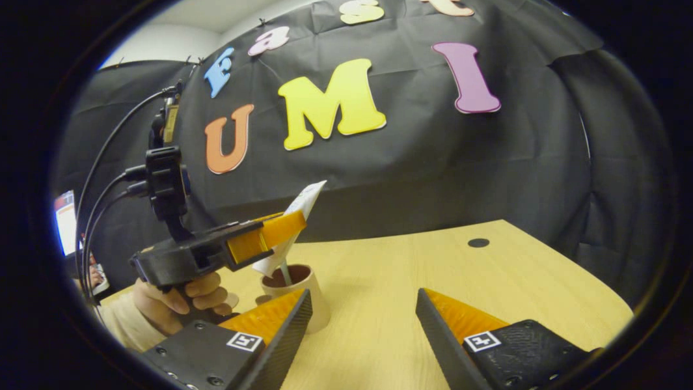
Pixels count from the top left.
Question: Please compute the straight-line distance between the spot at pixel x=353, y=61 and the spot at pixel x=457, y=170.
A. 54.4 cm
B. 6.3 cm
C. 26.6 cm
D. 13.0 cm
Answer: A

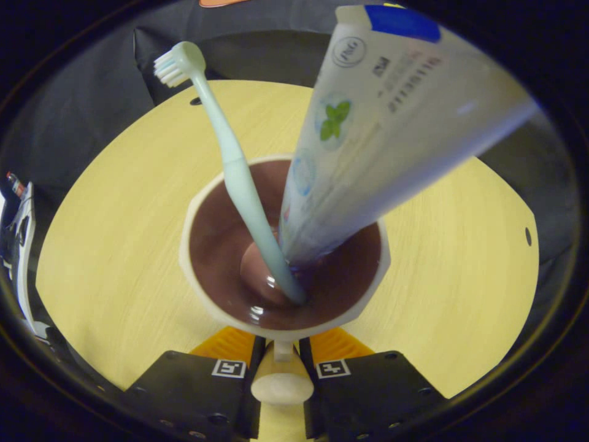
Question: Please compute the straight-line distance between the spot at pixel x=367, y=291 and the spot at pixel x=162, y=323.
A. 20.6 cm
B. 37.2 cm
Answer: A

